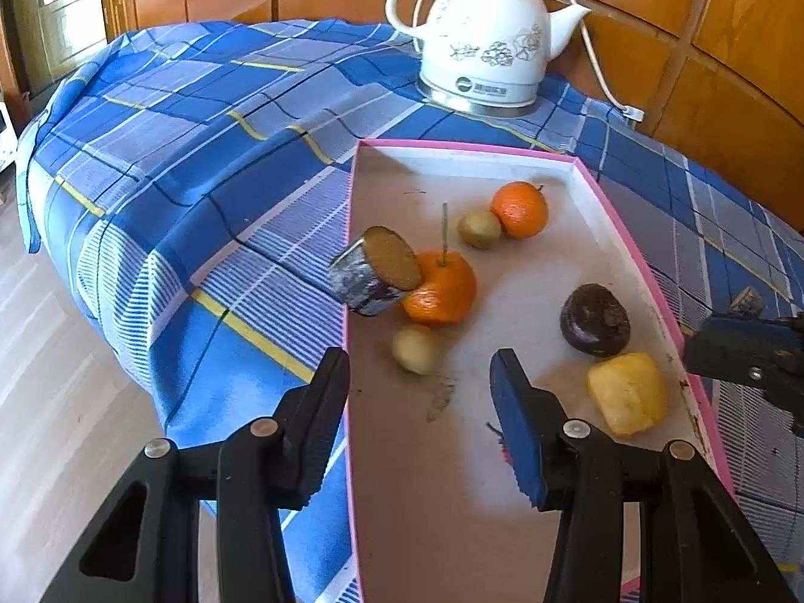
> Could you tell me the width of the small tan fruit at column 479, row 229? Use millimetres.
Approximately 25 millimetres
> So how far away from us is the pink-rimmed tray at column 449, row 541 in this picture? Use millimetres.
Approximately 125 millimetres
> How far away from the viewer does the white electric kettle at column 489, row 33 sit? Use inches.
Approximately 12.8 inches
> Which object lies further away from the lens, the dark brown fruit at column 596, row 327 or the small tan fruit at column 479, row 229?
The small tan fruit
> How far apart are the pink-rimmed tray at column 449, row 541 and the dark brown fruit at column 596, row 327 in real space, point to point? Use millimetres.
Approximately 132 millimetres
